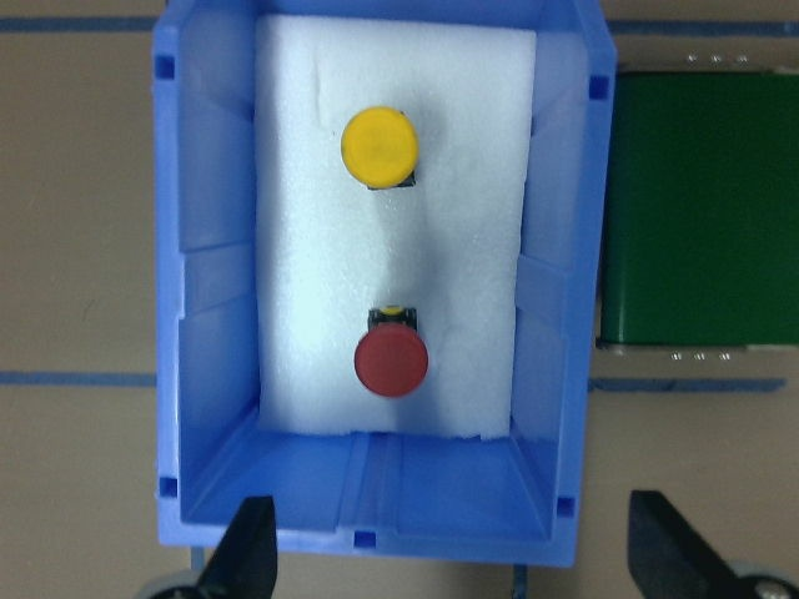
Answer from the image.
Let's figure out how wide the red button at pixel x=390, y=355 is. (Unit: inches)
1.5 inches.
